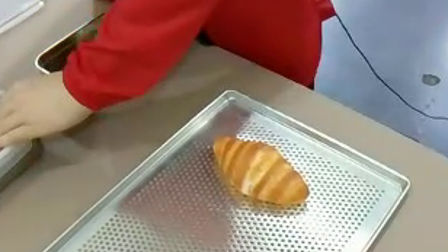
What is the true length of the golden croissant-shaped bread, not its size in pixels? Round it.
Roughly 12 cm

Before I do anything, I need to know how wide the golden croissant-shaped bread is. Round it.
Roughly 7 cm

